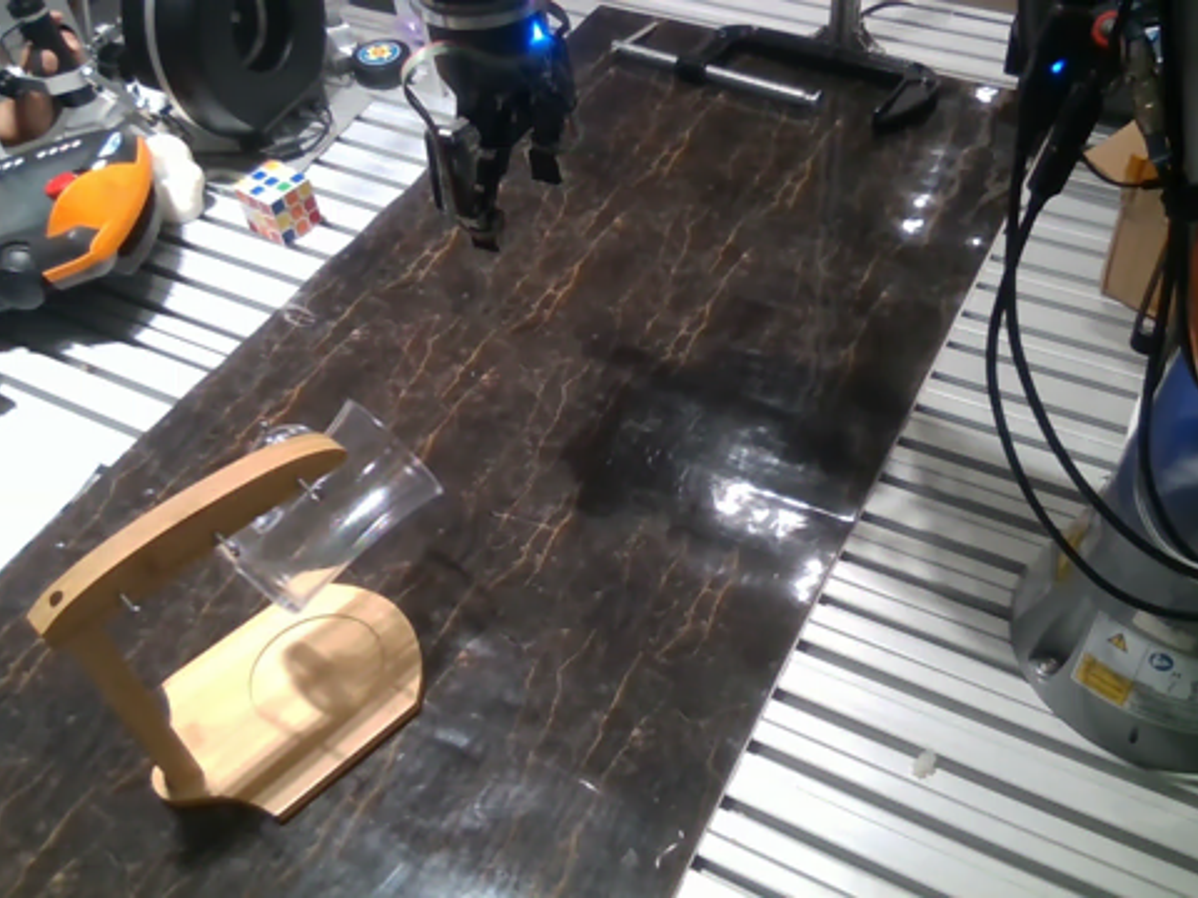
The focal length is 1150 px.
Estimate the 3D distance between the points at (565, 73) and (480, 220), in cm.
12.5
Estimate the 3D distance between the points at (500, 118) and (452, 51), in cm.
5.8
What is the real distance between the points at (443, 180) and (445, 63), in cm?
7.2
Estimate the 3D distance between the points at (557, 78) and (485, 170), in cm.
10.0
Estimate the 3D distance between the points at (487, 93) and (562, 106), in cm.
11.4
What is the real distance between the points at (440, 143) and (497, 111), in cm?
4.9
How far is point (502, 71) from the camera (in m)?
0.708
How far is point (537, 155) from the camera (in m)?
0.844
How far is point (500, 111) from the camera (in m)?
0.747
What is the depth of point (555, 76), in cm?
80.4
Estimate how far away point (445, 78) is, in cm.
72.6
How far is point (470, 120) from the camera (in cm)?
73.2
